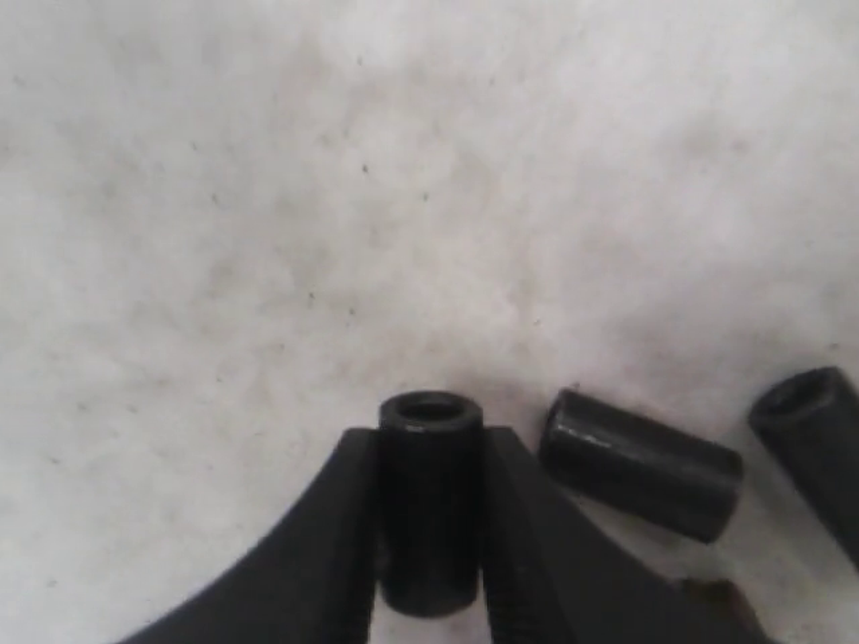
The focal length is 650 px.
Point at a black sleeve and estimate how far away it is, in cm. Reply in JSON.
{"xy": [430, 517], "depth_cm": 10.6}
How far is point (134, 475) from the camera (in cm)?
15.8
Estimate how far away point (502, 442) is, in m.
0.108
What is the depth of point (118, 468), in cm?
15.9
